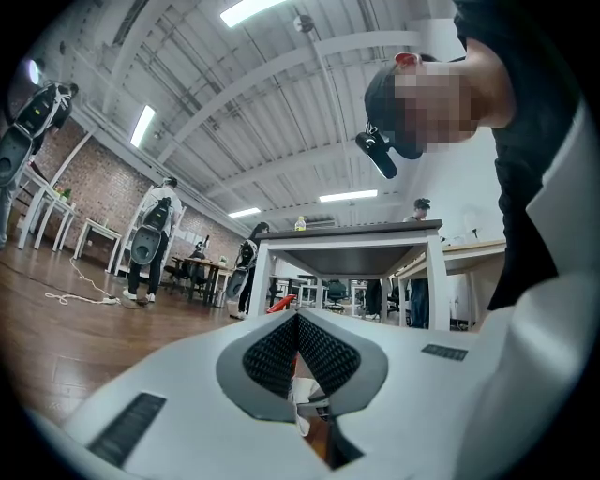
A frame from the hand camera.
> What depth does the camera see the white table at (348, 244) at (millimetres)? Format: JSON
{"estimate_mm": 522}
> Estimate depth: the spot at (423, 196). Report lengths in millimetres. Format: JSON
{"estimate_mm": 2238}
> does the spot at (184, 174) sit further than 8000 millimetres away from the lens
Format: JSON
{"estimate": false}
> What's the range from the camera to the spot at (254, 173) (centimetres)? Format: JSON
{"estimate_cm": 293.2}
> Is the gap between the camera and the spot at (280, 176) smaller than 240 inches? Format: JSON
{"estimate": true}
